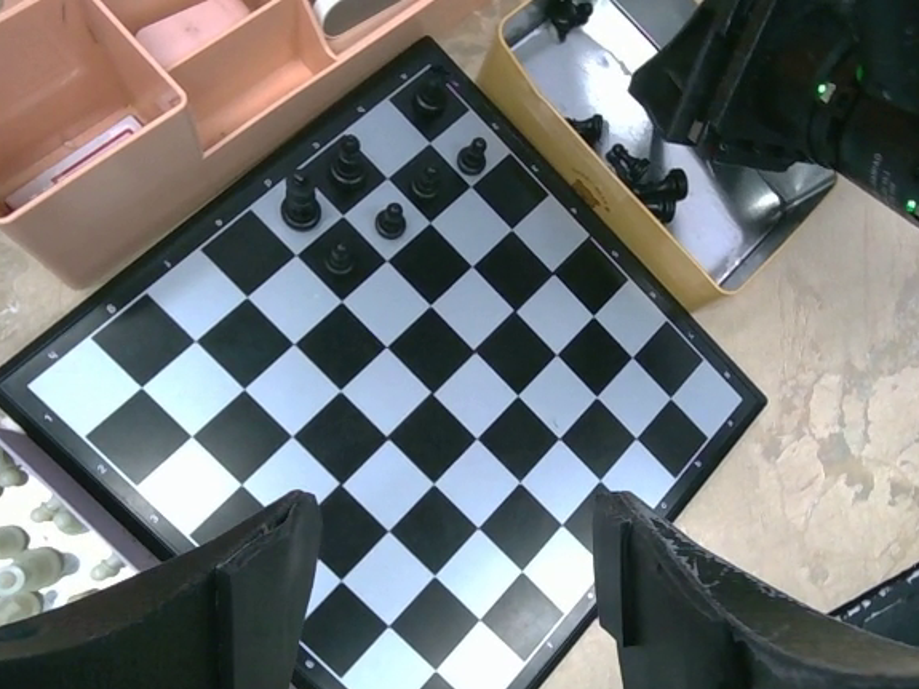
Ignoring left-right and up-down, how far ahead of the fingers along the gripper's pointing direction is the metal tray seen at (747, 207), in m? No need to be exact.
0.29
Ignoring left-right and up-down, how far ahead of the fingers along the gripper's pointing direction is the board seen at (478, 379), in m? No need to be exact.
0.16
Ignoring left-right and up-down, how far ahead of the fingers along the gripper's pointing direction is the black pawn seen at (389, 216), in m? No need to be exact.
0.21
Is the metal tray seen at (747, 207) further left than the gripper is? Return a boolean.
False
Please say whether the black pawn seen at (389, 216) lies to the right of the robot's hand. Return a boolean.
False
